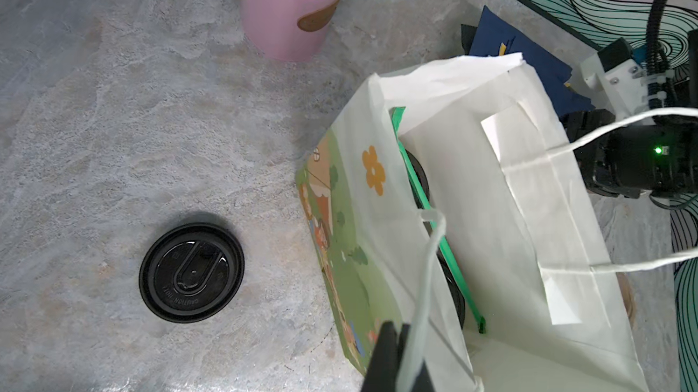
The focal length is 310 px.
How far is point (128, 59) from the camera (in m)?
0.339
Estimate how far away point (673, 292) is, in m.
0.629
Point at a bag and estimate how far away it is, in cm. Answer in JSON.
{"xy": [491, 117], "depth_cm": 24.2}
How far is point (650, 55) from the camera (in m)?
0.297
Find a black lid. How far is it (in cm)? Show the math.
Location: (192, 266)
Edges: (151, 247), (231, 297)
Size in the image = √((231 - 151)² + (297 - 247)²) = 94 px
Actual size ≈ 8.8 cm
Depth = focal length × actual size / size in the image = 310 × 8.8 / 94 = 29.0 cm
